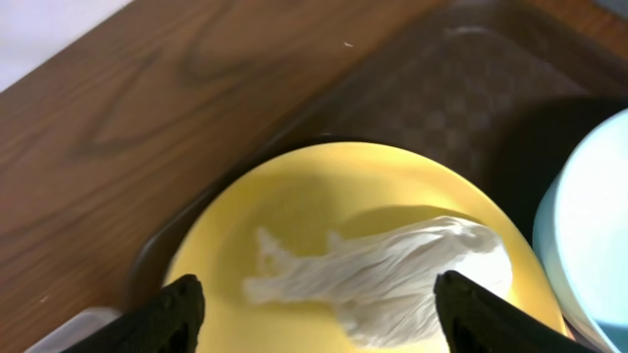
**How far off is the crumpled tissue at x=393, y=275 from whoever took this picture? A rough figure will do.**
5 in.

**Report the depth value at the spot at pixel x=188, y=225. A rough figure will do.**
8 in.

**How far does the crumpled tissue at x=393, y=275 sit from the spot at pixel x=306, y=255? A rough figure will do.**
2 in.

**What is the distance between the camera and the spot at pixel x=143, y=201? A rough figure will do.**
8 in.

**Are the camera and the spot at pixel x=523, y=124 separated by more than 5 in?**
Yes.

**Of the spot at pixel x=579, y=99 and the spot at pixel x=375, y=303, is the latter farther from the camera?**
No.

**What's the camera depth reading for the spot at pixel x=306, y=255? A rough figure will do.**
6 in.

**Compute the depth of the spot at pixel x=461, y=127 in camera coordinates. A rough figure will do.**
7 in.

